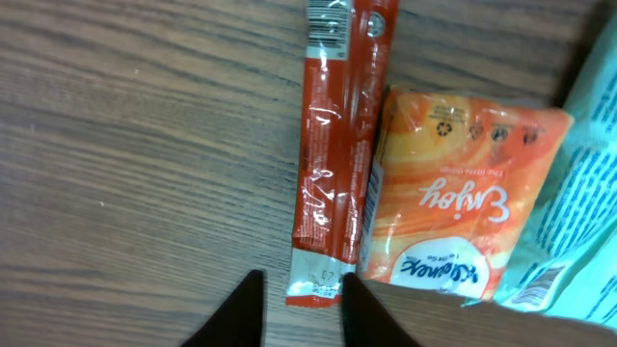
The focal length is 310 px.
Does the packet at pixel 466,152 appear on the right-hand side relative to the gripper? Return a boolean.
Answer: true
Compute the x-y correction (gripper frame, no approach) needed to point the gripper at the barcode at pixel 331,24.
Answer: Go 7 mm to the right and 73 mm up.
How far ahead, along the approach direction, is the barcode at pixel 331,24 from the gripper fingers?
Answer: Around 30 mm to go.
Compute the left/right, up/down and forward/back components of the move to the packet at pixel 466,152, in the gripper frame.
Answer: The hand-frame displacement from the fingertips to the packet at pixel 466,152 is 50 mm to the right, 36 mm up and 19 mm forward.
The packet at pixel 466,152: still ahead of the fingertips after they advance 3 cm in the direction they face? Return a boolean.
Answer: false
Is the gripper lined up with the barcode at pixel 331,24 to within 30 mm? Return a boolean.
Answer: false
